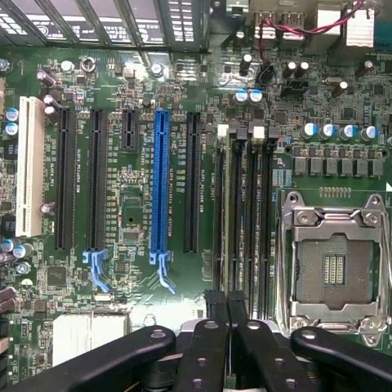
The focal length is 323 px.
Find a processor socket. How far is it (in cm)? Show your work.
Pixel: (336, 261)
Opposite edges: (277, 266), (391, 271)
Size in the image = sqrt((391 - 277)^2 + (271 - 266)^2) = 114 px
Physical size: about 7.7 cm
Distance from the camera = focal length * physical size / size in the image = 323 * 7.7 / 114 = 21.8 cm
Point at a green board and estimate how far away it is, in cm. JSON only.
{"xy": [123, 213], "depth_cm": 21.0}
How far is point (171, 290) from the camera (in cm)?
19.5
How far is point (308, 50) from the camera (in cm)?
21.0
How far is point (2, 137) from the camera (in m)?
0.21
